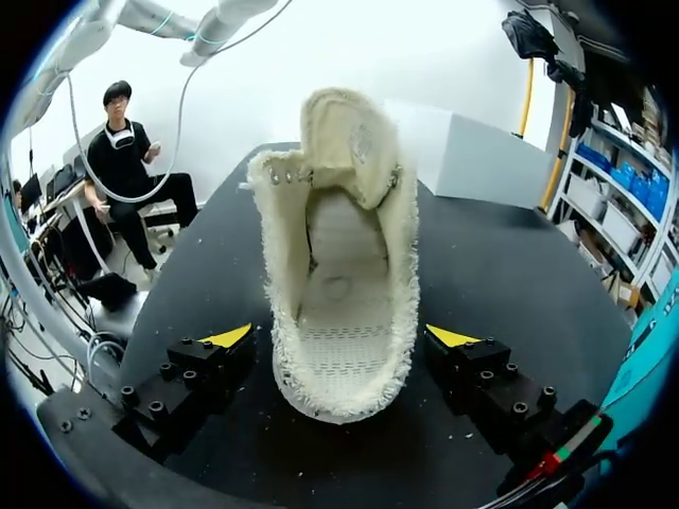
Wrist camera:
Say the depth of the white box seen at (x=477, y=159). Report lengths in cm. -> 29.8 cm
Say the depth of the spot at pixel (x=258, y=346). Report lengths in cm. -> 13.3 cm
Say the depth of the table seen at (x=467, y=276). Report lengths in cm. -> 19.7 cm
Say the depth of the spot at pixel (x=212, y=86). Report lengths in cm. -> 96.3 cm
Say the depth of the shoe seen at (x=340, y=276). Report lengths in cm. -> 17.3 cm
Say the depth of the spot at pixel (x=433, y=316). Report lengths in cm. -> 16.1 cm
